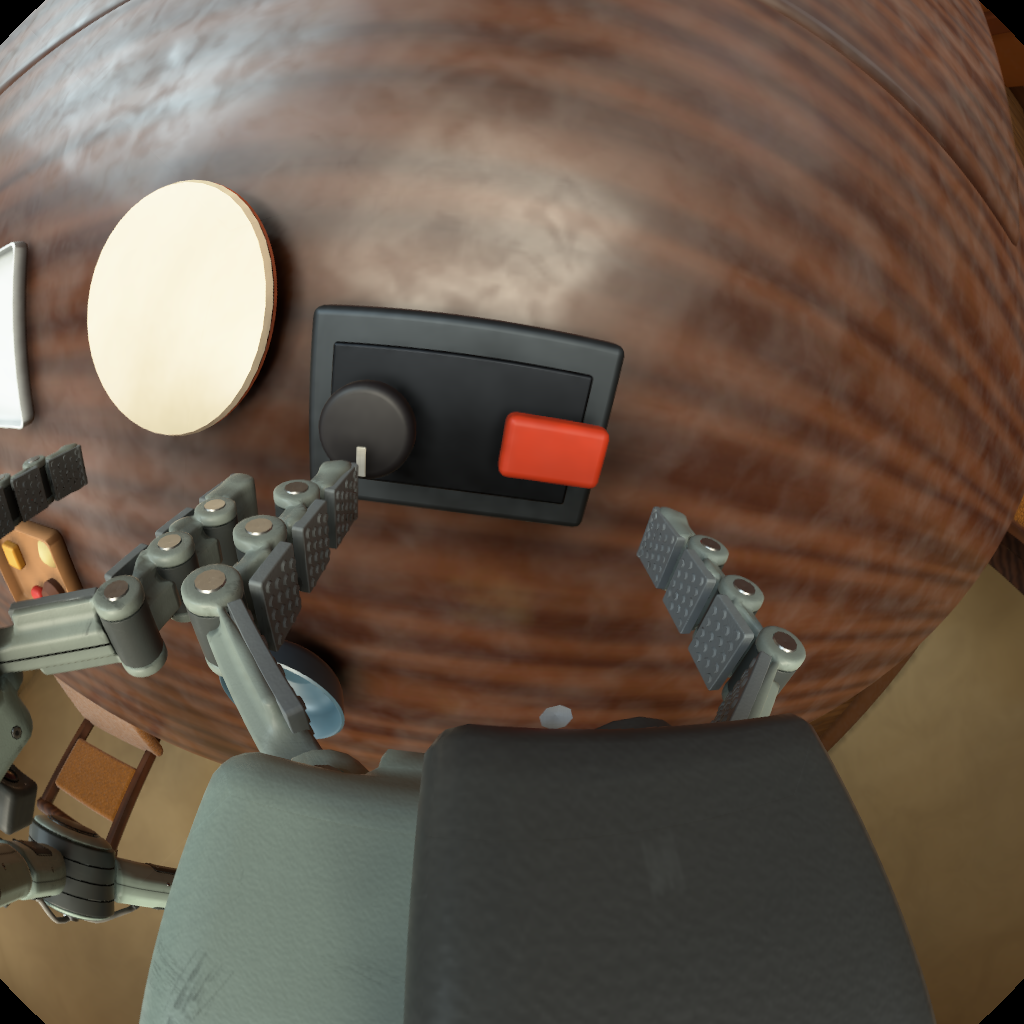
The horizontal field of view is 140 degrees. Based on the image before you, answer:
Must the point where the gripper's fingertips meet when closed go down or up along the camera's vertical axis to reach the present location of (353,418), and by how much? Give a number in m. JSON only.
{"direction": "up", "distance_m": 0.039}

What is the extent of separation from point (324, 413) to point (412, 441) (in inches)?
1.52

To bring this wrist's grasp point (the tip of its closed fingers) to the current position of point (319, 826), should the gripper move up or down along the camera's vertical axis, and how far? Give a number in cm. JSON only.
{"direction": "down", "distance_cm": 2.9}

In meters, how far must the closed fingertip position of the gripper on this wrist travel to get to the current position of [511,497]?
0.06

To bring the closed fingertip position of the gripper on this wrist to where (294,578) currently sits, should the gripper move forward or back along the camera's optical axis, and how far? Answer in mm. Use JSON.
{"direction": "back", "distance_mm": 55}

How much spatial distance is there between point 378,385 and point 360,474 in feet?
0.12

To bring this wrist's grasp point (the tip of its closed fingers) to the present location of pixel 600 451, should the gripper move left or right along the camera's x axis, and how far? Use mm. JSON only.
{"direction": "right", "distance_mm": 40}

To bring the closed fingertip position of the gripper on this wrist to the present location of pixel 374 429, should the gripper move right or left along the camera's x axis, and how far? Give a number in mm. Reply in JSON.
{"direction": "left", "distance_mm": 53}

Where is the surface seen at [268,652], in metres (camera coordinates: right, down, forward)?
(-0.044, 0.025, 0.063)

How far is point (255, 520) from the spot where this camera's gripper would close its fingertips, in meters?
0.09

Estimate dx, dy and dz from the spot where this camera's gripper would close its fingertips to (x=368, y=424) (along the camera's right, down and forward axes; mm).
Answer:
(-55, -36, 8)

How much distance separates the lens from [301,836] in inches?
1.09

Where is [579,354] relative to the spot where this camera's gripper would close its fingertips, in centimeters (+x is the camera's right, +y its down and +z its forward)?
(3.3, -7.3, 3.1)

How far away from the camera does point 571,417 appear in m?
0.19

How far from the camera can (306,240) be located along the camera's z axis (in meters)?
0.17

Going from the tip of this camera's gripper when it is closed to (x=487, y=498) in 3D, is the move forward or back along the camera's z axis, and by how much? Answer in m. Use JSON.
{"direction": "forward", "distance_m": 0.063}

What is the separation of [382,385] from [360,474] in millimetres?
38

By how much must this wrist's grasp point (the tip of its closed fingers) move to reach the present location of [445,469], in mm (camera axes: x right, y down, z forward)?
(-30, -22, 48)

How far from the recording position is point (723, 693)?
9.9 centimetres

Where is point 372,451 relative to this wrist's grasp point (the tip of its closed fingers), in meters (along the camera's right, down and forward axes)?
(-0.055, -0.026, 0.014)
